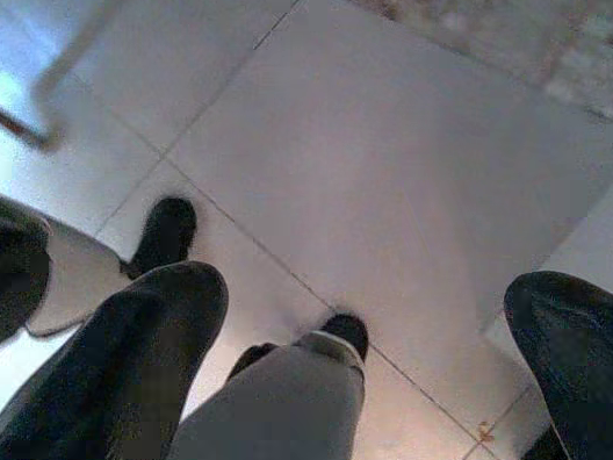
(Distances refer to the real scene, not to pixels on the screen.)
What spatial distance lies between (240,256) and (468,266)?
301 mm

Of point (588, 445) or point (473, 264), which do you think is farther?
point (473, 264)

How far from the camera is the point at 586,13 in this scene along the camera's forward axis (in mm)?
561

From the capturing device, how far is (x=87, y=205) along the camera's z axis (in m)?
0.664

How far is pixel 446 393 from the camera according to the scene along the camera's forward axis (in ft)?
1.961

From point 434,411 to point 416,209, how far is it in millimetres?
264

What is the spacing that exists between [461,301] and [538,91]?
28.4 cm

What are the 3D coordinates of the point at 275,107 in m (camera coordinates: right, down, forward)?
(-0.040, -0.163, 0.628)

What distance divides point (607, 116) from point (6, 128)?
0.797 metres

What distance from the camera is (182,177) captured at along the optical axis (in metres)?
0.645

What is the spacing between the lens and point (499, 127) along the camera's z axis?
59.0 centimetres

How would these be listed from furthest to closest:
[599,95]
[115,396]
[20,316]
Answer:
[599,95] > [20,316] > [115,396]

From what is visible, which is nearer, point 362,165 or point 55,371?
point 55,371

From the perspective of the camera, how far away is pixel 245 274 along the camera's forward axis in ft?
2.094

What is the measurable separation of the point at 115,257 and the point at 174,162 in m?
0.180

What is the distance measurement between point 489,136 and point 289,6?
314 mm

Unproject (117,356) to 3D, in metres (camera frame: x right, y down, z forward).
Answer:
(-0.026, 0.017, 0.066)

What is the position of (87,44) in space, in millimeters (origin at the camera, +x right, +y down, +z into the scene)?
(-301, -255, 657)

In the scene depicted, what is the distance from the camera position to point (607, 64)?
1.841 ft

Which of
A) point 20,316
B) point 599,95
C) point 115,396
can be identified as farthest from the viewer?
point 599,95

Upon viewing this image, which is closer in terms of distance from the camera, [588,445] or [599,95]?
[588,445]

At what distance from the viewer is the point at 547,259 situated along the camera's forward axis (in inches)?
22.33

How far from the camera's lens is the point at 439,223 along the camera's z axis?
1.978 feet
